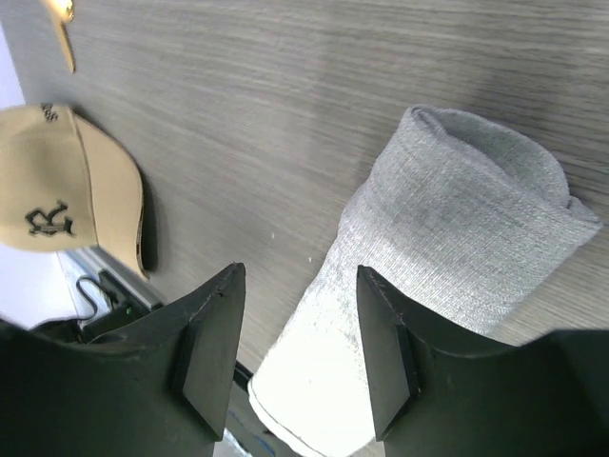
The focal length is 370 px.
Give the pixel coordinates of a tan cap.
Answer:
(57,190)

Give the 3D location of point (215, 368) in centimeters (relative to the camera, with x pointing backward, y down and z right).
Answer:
(-9.9, 3.8, -2.4)

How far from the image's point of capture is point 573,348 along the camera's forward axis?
34 millimetres

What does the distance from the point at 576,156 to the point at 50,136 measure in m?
0.438

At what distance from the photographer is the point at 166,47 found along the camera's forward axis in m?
0.265

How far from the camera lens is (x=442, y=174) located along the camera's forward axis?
0.139m

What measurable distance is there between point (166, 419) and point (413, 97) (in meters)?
0.155

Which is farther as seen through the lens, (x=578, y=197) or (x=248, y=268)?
(x=248, y=268)

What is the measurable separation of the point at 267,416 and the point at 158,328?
10.04 inches

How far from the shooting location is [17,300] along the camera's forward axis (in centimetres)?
68.9

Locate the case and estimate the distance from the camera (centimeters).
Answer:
(447,248), 15.1 centimeters

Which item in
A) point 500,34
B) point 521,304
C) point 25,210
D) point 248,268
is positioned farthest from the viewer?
point 25,210

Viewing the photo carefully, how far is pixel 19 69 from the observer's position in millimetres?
474

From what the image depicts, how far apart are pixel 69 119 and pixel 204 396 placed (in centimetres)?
40.1

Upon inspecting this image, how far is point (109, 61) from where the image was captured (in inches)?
12.72

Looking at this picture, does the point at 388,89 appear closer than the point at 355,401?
Yes

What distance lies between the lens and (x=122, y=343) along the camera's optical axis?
6.7cm

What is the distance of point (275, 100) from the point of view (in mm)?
219

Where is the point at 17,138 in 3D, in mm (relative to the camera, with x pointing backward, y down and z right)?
(-368, -89, -288)
